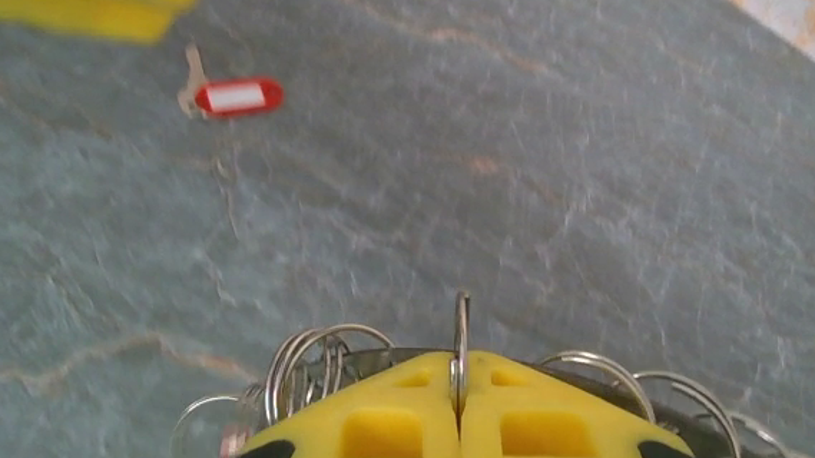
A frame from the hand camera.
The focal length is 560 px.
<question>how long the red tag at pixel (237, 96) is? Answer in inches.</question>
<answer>1.9 in</answer>
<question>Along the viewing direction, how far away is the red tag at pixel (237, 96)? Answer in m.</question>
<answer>0.324 m</answer>
